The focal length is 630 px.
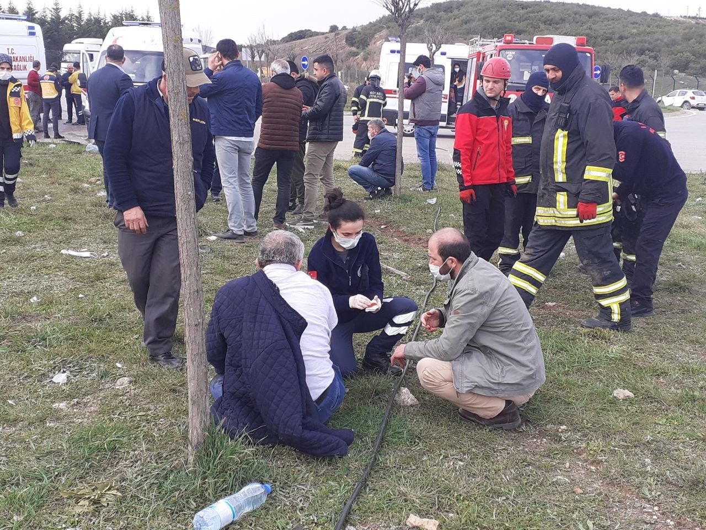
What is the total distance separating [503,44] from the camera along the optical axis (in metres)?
13.6

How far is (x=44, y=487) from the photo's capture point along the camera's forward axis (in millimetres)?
2697

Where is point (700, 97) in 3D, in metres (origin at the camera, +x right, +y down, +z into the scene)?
(20.99, -10.07, 37.81)

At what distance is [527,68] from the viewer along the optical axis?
44.2 ft

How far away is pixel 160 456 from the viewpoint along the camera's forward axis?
9.68 feet

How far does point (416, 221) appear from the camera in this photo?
8203 millimetres

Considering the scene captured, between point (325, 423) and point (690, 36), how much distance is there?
73.7 metres

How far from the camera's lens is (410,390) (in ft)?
12.6

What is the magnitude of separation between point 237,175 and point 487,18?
66.6 meters

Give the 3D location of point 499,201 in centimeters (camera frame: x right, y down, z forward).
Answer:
(131, -56, 561)

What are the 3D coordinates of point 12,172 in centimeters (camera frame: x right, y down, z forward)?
(-422, -114, 776)

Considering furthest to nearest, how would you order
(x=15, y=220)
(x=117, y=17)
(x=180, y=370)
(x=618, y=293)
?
(x=117, y=17) > (x=15, y=220) > (x=618, y=293) > (x=180, y=370)

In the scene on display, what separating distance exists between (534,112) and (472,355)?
3.28 meters

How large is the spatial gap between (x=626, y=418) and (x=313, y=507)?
1887mm

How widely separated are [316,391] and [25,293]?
3310 mm

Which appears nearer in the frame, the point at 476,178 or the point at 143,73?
the point at 476,178

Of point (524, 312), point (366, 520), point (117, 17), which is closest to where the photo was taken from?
point (366, 520)

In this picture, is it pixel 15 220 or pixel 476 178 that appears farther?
pixel 15 220

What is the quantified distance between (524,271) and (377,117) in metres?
6.76

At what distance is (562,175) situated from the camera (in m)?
4.72

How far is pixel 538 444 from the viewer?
3.30 metres

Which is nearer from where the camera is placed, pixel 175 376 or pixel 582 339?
pixel 175 376

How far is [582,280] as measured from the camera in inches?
243
